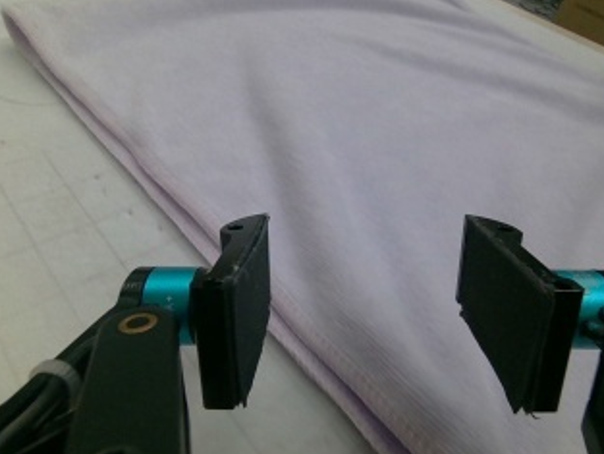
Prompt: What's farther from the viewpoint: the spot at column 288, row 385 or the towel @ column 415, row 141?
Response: the towel @ column 415, row 141

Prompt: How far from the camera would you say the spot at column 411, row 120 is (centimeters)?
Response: about 24.6 cm

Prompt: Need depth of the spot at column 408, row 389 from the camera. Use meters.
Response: about 0.131 m

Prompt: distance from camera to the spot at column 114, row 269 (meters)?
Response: about 0.147 m

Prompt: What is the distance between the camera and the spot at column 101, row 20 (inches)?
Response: about 10.8 in

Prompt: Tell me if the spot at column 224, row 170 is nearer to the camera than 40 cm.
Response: yes

